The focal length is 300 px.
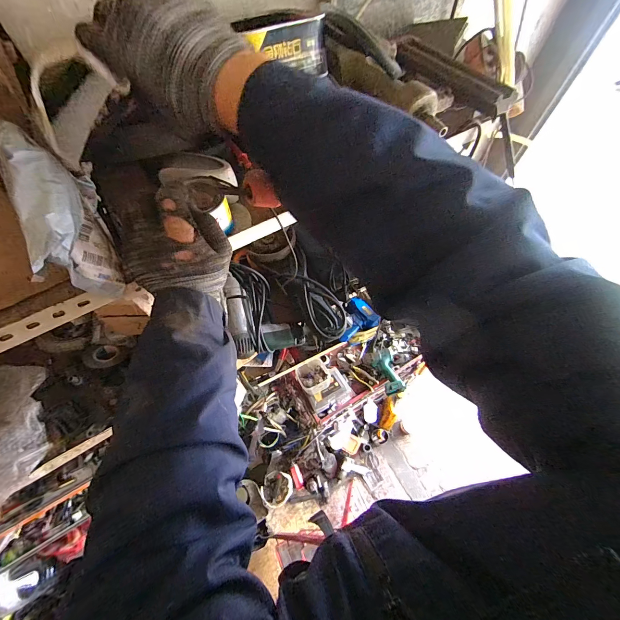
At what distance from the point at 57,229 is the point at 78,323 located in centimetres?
47.1

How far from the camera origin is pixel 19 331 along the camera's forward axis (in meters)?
0.31

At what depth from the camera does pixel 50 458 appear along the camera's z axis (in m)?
0.55

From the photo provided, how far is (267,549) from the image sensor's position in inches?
75.36

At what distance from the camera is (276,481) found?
196.9 centimetres

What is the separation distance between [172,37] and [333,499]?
7.913ft

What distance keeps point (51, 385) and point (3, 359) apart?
0.12 meters

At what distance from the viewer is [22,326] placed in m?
0.31

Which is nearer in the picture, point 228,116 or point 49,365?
point 228,116

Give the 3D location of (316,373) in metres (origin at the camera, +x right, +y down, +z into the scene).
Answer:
(0.026, 0.254, 1.216)

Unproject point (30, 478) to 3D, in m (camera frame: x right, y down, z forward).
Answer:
(-0.493, 0.297, 0.532)

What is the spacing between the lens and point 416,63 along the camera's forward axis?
422 millimetres

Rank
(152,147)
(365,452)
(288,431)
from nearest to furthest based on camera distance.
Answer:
1. (152,147)
2. (288,431)
3. (365,452)

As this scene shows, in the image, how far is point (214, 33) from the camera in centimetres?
21.9

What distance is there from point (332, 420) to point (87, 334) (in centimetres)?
92.5

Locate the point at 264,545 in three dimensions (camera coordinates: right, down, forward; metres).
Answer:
(-0.280, 1.440, 1.848)

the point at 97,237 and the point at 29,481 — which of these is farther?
the point at 29,481

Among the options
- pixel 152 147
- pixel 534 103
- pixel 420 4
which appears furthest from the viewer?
pixel 534 103

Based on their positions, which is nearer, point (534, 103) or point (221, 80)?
point (221, 80)

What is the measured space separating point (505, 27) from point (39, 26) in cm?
51.2

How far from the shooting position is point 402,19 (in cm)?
47.2

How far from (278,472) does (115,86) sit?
7.051 feet

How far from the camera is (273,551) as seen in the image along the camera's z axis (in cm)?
191.1
